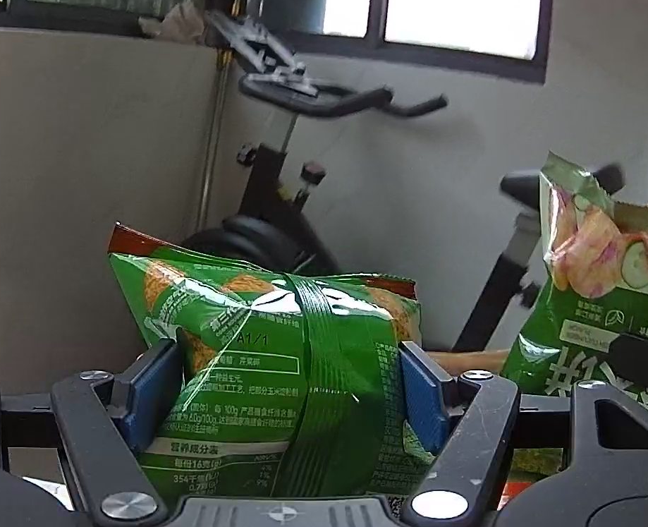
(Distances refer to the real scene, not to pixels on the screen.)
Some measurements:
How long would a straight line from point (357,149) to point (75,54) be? 28.8 inches
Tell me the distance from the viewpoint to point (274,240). 46.4 inches
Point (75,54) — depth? 40.0 inches
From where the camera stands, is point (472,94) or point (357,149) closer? point (472,94)
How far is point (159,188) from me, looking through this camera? 53.5 inches
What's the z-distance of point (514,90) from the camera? 43.6 inches
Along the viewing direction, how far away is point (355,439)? 4.8 inches
